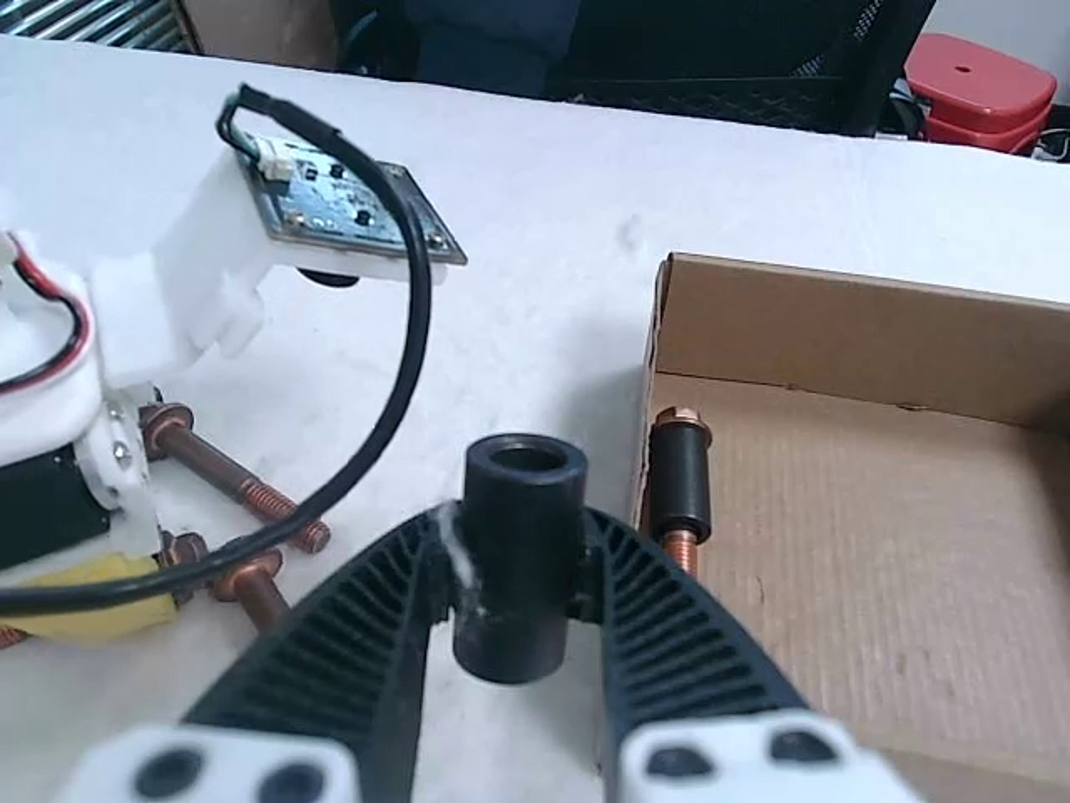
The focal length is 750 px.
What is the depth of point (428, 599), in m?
0.116
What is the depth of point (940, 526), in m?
0.281
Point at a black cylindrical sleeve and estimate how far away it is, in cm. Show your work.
Position in the image: (520, 477)
Edges: (510, 683), (527, 436)
Size in pixels = sqrt((527 - 510)**2 + (683 - 436)**2) = 248 px
True size ~ 4.1 cm
Distance = focal length * true size / size in pixels = 750 * 4.1 / 248 = 12.4 cm
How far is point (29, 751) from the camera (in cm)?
20.4
